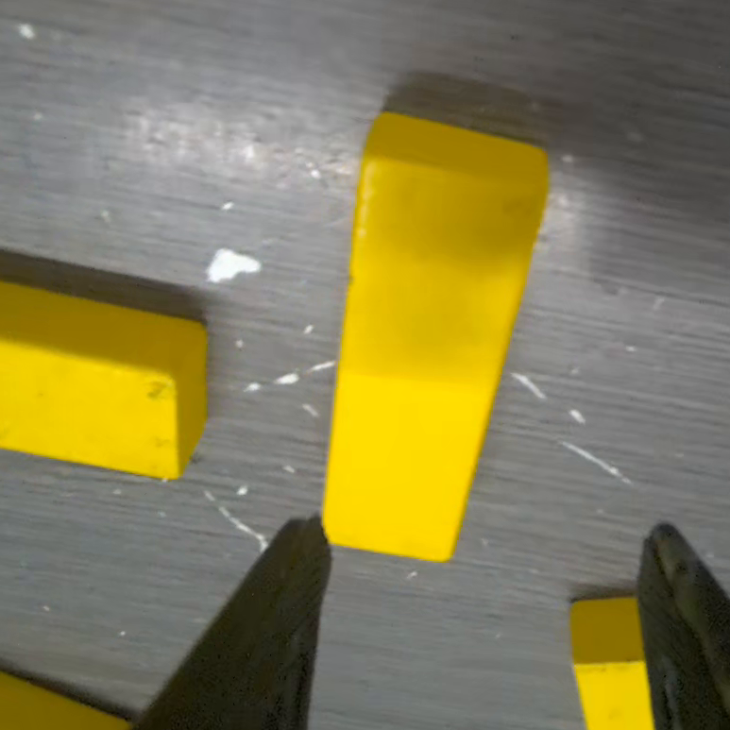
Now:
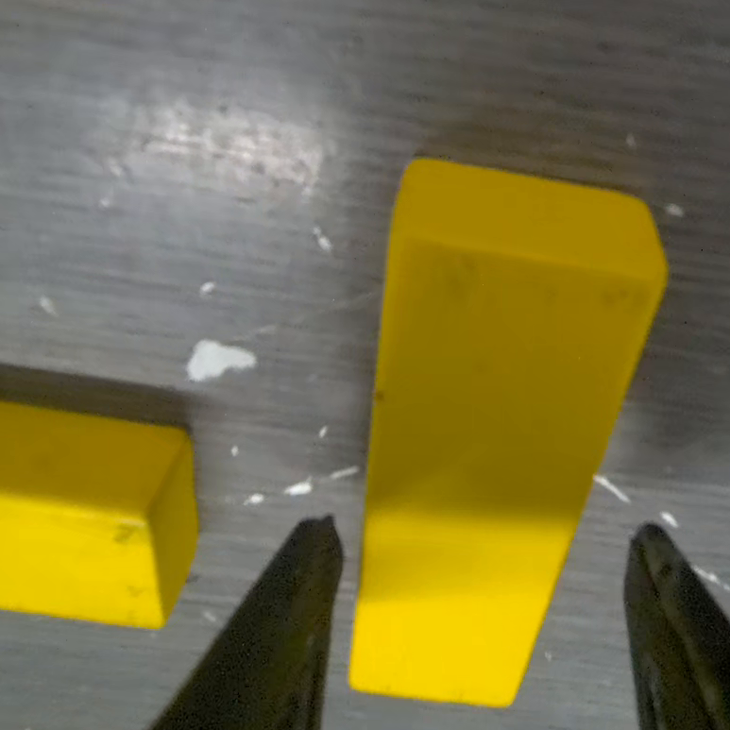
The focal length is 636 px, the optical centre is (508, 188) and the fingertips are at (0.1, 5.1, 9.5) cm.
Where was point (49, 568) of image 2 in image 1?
[95, 420]
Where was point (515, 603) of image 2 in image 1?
[447, 471]
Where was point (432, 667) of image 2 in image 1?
[385, 524]
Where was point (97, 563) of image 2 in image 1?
[133, 416]
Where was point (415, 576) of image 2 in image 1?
[373, 446]
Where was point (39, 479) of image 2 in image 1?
[95, 345]
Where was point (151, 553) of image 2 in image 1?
[174, 409]
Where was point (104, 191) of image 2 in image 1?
[158, 128]
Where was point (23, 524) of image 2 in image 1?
[80, 379]
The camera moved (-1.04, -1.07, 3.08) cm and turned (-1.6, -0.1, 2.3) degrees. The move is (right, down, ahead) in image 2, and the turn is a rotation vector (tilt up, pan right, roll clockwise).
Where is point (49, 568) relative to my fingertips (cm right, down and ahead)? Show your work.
Match in image 1: (95, 420)
Lens distortion: small
Without the rotation = (95, 420) rotated by (1.6, 0.1, -2.3) degrees = (110, 416)
Disparity in y = 416 − 568 = -152 px
Pixels from centre = 416 − 188 = 228 px
Depth = (focal length × move down − pixels from centre × move ahead) / disparity = (636 × (-1.07) − 228 × 3.08) / (-152) = (-680.52 − 702.24) / (-152) = -1382.76 / (-152) = 9.1 cm
Right of the camera ≈ -6.6 cm
Down from the camera ≈ 5.1 cm
From the fingertips = (right, down, depth) − fingertips = (-6.6, 5.1, 9.1) − (0.1, 5.1, 9.5) = (-6.7, 0.0, -0.4) cm
Between the fingers? no
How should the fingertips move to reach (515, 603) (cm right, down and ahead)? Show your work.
Match in image 1: (447, 471)
Lens distortion: small
Without the rotation = (447, 471) rotated by (1.6, 0.1, -2.3) degrees = (460, 452)
Disparity in y = 452 − 603 = -151 px
Pixels from centre = 452 − 188 = 264 px
Depth = (focal length × move down − pixels from centre × move ahead) / disparity = (636 × (-1.07) − 264 × 3.08) / (-151) = (-680.52 − 813.12) / (-151) = -1493.64 / (-151) = 9.9 cm
Right of the camera ≈ 0.1 cm
Down from the camera ≈ 6.0 cm
From the fingertips = (right, down, depth) − fingertips = (0.1, 6.0, 9.9) − (0.1, 5.1, 9.5) = (0.0, 0.9, 0.4) cm
Between the fingers? maybe
